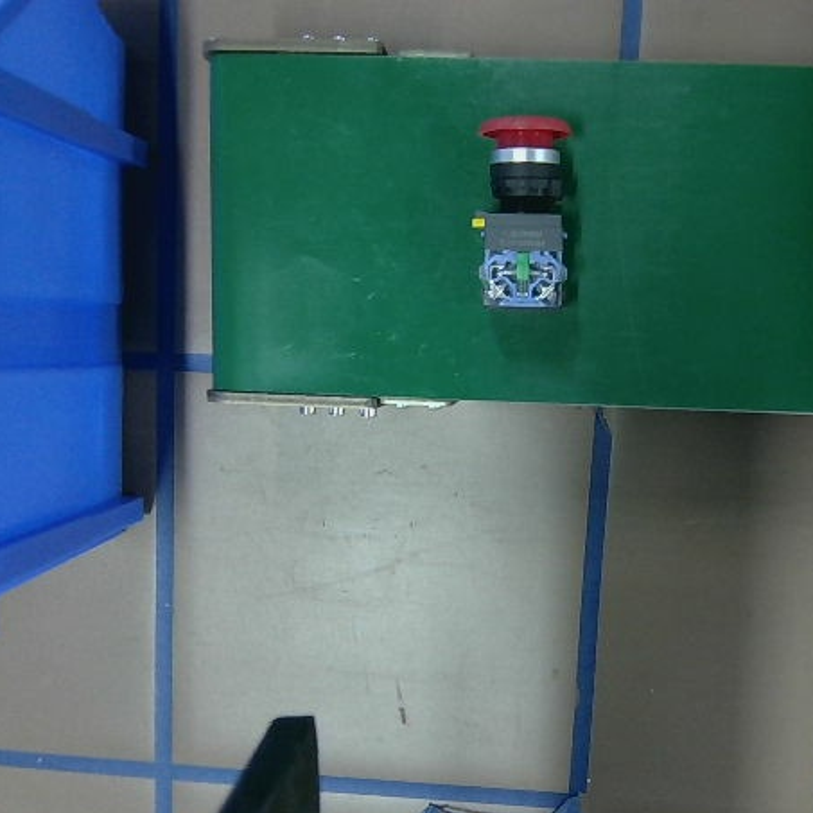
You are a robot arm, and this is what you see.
the blue plastic bin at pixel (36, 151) L/R of the jaws ... left
Image up/down needed from the tool axis for the blue plastic bin ... up
gripper advance to level with the blue plastic bin ... 21.3 cm
